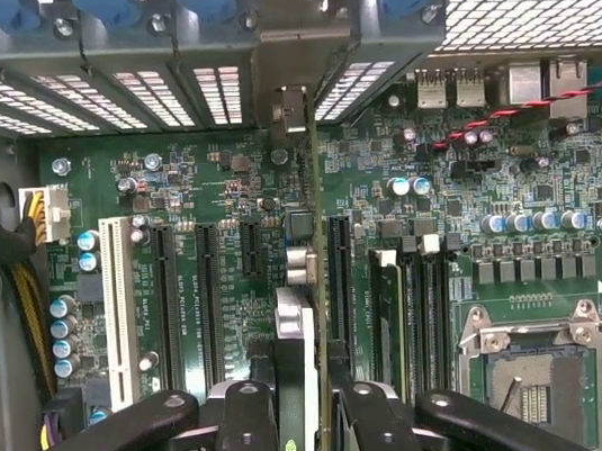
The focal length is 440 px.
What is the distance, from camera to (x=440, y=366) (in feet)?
0.723

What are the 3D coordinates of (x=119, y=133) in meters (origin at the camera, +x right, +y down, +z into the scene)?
(-0.083, -0.042, 0.198)

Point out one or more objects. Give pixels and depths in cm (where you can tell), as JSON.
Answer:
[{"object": "gpu", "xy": [307, 276]}, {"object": "green motherboard", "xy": [221, 176], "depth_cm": 20.6}]

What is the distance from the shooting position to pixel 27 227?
6.18 inches

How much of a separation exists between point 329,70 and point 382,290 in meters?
0.112

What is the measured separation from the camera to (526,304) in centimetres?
22.5

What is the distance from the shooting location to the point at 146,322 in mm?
204

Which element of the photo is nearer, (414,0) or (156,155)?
(414,0)

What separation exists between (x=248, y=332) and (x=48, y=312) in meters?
0.092

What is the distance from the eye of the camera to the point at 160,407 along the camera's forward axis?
0.097m

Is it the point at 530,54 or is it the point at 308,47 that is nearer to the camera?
the point at 308,47

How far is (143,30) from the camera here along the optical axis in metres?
0.094

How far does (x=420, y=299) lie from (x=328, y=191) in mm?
68

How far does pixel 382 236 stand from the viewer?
0.699 ft

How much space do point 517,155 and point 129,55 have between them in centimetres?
18.9

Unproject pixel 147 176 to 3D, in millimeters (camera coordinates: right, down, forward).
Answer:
(-71, -23, 202)

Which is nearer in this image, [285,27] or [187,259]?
[285,27]

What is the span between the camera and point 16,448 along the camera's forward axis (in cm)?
18.0
